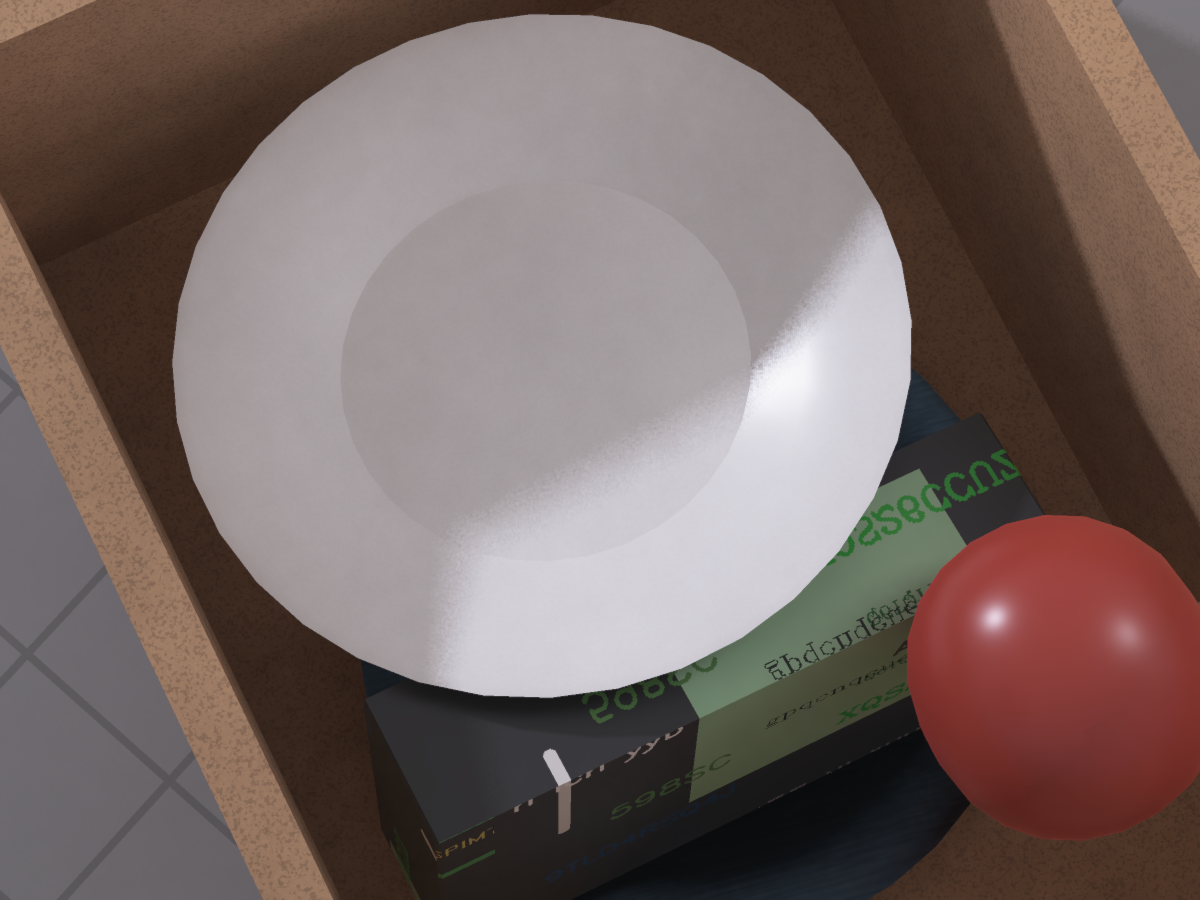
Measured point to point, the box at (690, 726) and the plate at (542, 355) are 4.0 inches apart.
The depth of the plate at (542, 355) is 30.5 inches.
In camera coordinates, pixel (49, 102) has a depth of 29.7 inches.
